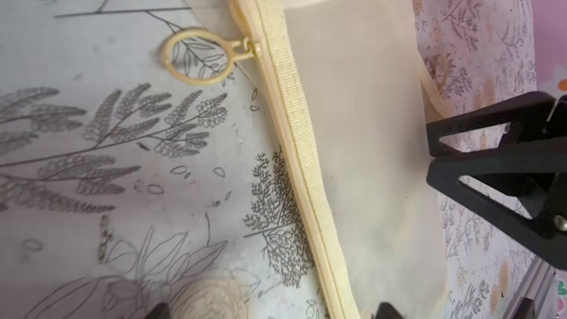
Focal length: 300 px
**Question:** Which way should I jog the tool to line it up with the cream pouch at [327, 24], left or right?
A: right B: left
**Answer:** A: right

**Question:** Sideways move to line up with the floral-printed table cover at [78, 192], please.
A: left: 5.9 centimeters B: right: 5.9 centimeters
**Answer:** A: left: 5.9 centimeters

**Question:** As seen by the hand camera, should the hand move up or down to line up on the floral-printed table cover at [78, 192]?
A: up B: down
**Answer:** A: up

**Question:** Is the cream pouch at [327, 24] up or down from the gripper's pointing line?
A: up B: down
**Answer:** A: up

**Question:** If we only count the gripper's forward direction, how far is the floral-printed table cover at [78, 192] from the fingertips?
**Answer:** 1.0 centimeters

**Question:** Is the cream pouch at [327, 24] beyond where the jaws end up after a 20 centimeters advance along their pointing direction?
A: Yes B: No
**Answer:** B: No

